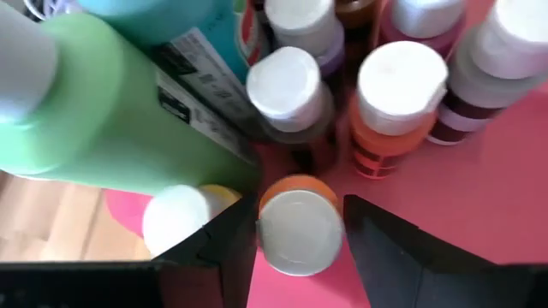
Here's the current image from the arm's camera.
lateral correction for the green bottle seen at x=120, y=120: Left
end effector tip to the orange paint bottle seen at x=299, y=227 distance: 2 centimetres
